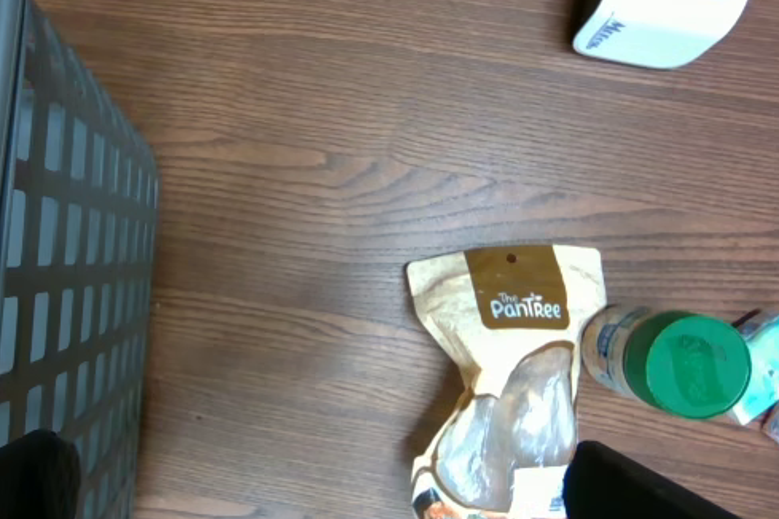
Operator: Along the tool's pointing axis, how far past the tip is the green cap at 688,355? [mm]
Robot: Roughly 197 millimeters.
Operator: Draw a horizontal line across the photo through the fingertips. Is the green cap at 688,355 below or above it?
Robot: Above.
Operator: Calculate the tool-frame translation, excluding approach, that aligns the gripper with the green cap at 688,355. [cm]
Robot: Right: 23.3 centimeters and down: 11.1 centimeters.
